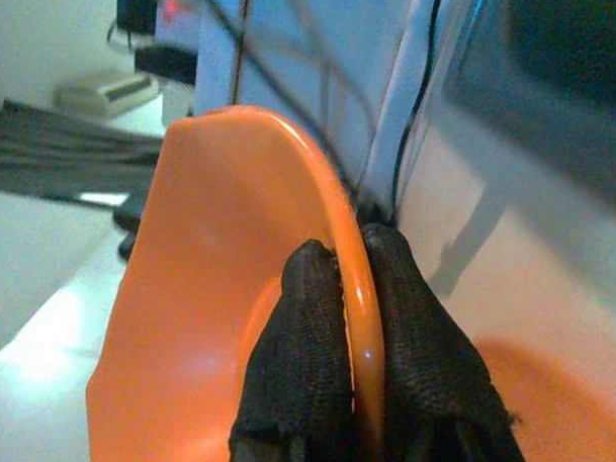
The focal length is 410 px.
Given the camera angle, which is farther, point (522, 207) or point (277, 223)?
point (522, 207)

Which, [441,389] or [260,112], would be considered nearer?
[441,389]

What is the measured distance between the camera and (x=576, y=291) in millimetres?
174

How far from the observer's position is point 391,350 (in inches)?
2.43

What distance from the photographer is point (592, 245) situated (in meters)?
0.170

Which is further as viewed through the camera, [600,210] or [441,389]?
[600,210]

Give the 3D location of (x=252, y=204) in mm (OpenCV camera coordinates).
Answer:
(-21, -10, 158)

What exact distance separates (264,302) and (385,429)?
0.129m

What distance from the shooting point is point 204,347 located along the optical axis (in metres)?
0.206

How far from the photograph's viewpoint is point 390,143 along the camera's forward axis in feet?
1.484

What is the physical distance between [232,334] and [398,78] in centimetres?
33.6

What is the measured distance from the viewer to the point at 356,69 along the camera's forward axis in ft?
1.381

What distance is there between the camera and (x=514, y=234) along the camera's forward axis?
23.1cm

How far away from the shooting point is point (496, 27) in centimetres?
30.0

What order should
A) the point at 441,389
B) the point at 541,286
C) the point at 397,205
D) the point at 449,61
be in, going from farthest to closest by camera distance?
1. the point at 397,205
2. the point at 449,61
3. the point at 541,286
4. the point at 441,389

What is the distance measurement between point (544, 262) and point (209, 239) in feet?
0.537

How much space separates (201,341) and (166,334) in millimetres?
20

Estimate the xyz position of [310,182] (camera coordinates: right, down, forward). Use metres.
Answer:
(0.000, -0.011, 0.095)

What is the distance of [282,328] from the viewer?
2.60 inches

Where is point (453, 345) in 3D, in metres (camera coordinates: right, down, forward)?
(0.022, 0.017, 0.061)

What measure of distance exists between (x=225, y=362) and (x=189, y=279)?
0.045 metres

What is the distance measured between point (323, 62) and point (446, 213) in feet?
0.667

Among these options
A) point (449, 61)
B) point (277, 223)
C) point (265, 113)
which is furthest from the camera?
point (449, 61)
